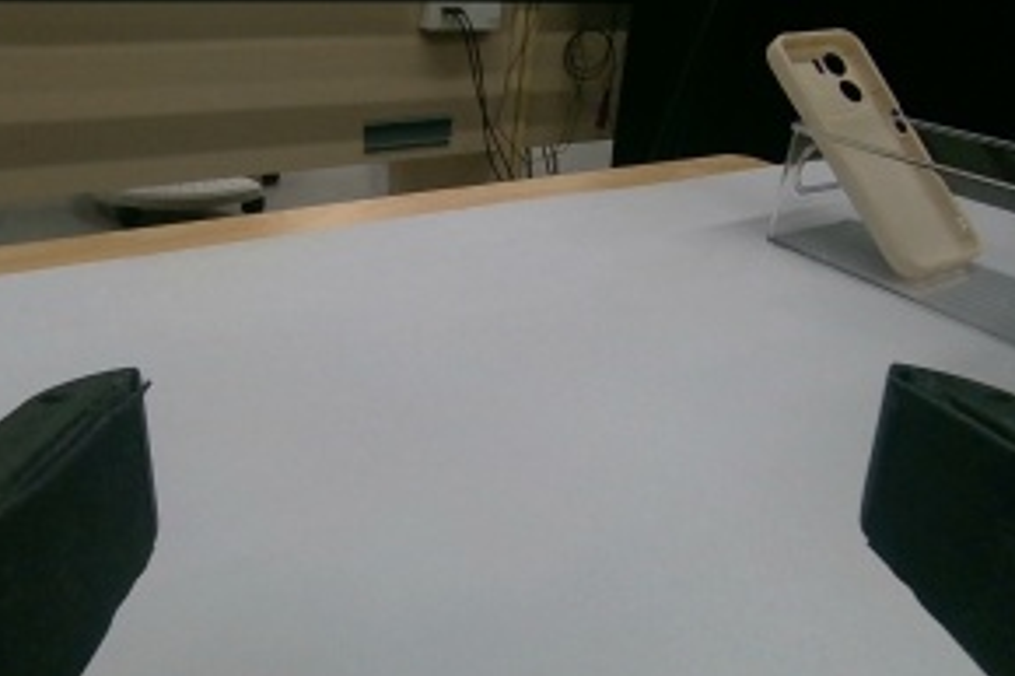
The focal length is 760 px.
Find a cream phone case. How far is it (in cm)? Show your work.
Location: (824, 64)
Endpoints: (803, 34), (946, 271)
Size in the image = √((946 − 803)² + (271 − 34)²) = 277 px
Actual size ≈ 17.0 cm
Distance = focal length × actual size ÷ size in the image = 760 × 17.0 ÷ 277 = 46.6 cm
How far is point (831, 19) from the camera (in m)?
1.154
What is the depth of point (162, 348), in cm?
32.8
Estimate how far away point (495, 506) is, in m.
0.250
